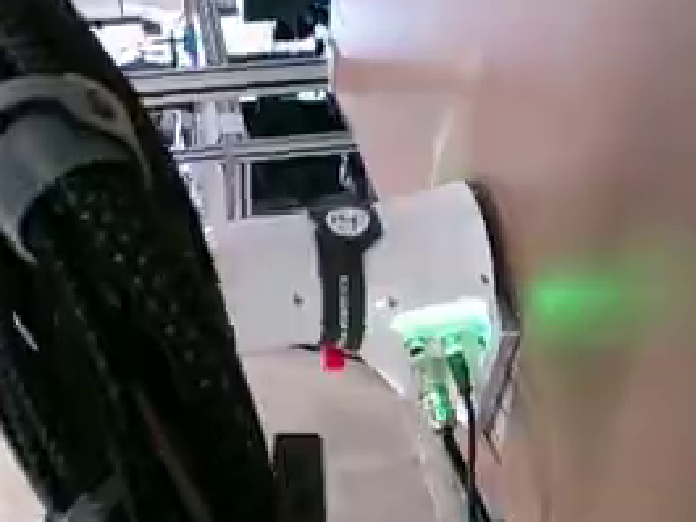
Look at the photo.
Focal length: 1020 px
Query: More than 40 centimetres between the camera and the spot at column 521, row 255?
Result: yes
Query: Pick the farther one: the spot at column 602, row 6 or the spot at column 198, row 318.
Result: spot at column 602, row 6
Query: From where this photo was taken, how far away is the spot at column 505, row 56 in centimetres?
Result: 79.7
Query: Pick the nearer of the spot at column 172, row 219 and the spot at column 403, row 297.
Result: spot at column 172, row 219
Query: Estimate depth: the spot at column 463, row 431. Measure in centimetres.
Result: 93.0
Query: What's the straight distance from the spot at column 463, row 431 over to the spot at column 403, row 297 in centimetres?
Result: 15.8
Query: how far the spot at column 602, row 6 from the spot at column 198, row 318
Measure in centimetres.
Result: 54.7
